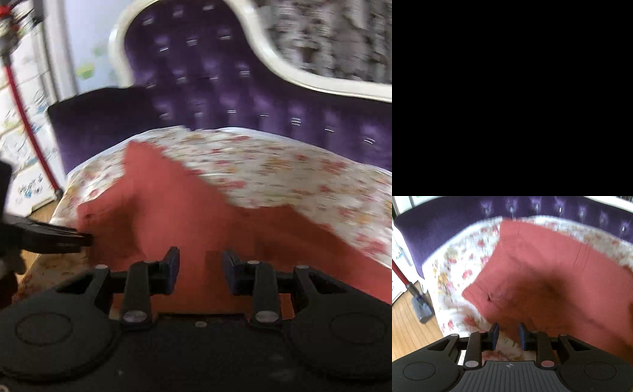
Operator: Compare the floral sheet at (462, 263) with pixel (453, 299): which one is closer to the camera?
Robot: pixel (453, 299)
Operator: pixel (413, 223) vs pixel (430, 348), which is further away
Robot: pixel (413, 223)
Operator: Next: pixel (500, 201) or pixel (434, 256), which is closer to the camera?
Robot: pixel (434, 256)
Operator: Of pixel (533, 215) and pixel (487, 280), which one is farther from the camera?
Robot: pixel (533, 215)
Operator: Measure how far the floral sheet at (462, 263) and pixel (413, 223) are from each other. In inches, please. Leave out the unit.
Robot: 10.7
